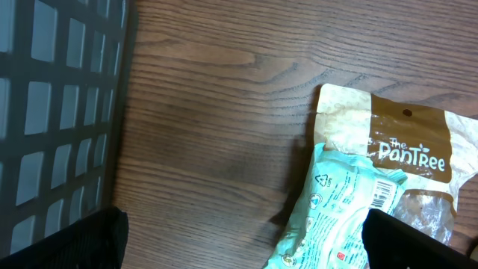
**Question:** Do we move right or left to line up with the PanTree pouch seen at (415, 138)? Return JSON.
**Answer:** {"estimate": "right"}

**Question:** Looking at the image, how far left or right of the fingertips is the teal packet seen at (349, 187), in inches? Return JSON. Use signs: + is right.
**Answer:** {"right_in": 3.2}

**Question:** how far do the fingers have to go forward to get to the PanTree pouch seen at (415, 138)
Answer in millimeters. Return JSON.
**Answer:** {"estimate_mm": 104}

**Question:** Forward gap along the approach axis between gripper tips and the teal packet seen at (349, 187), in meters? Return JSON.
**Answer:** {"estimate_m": 0.074}

